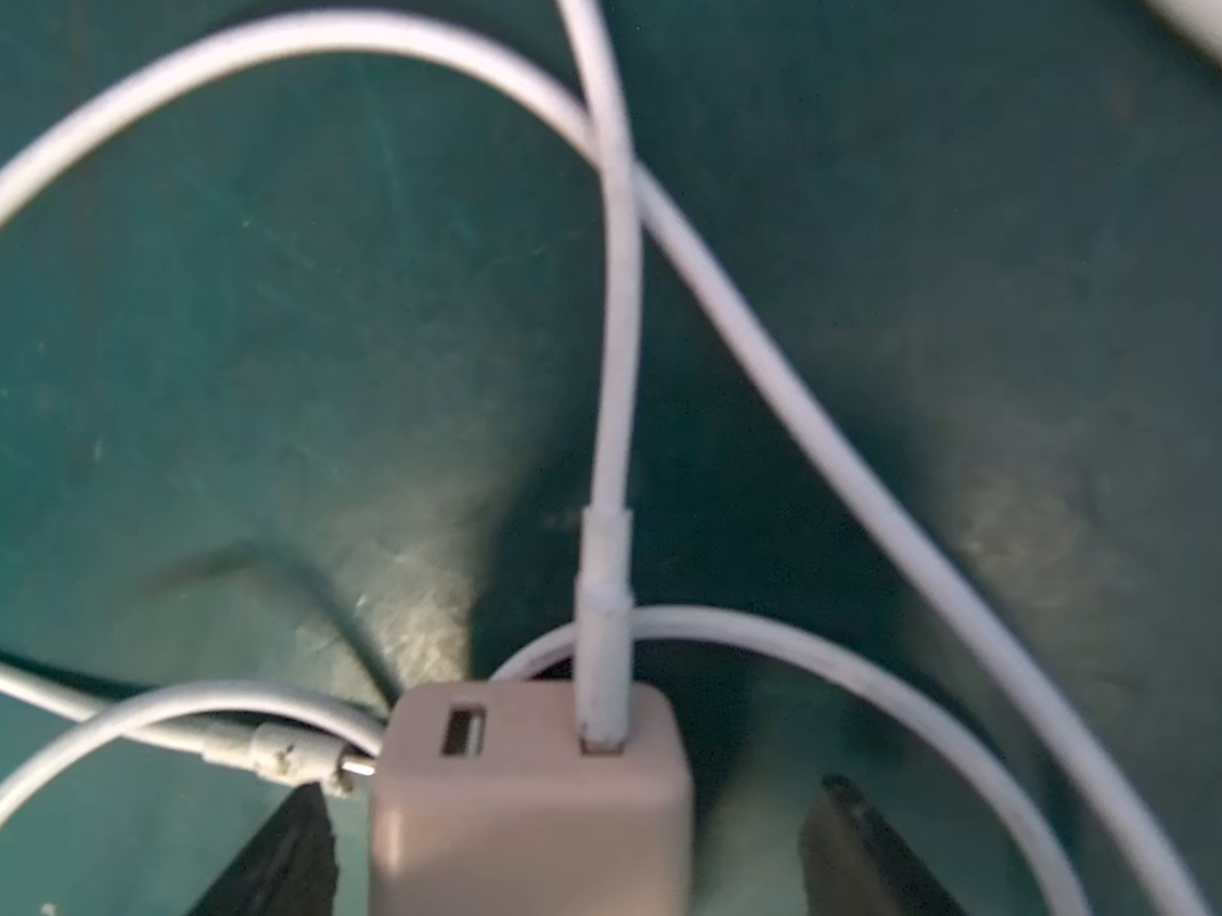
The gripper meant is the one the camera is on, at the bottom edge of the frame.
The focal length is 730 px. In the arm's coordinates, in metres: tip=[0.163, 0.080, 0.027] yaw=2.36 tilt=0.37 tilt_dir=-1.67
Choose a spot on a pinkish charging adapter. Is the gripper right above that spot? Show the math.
Pinkish charging adapter: at (529, 878)
Where the gripper would land: (594, 839)
Error right in the picture: about -0.006 m
Error up in the picture: about 0.003 m
Picture right, in the arm's axes = (cos(yaw), sin(yaw)) = (cos(2.36), sin(2.36)) = (-0.710, 0.704)
Picture up, in the arm's axes = (-sin(yaw), cos(yaw)) = (-0.704, -0.710)
Move = error right * picture right + error up * picture up = -0.006 * (-0.710, 0.704) + 0.003 * (-0.704, -0.710) = (0.002, -0.006) m
Target = tip + move = (0.163, 0.080) + (0.002, -0.006) = (0.165, 0.074) m
Distance to move = sqrt(0.002^2 + (-0.006)^2) = 0.006 m
Lined up (within 0.02 m)? 0.006 < 0.02, so yes
